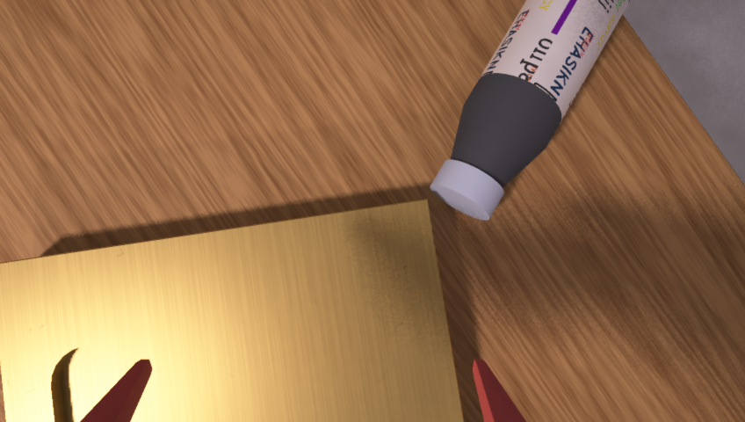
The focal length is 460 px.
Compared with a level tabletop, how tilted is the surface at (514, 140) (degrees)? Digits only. 20
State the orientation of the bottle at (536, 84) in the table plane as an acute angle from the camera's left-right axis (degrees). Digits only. 59
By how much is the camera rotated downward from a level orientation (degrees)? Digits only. 83
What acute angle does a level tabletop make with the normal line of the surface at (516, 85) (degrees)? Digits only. 67
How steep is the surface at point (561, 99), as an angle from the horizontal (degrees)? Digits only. 38
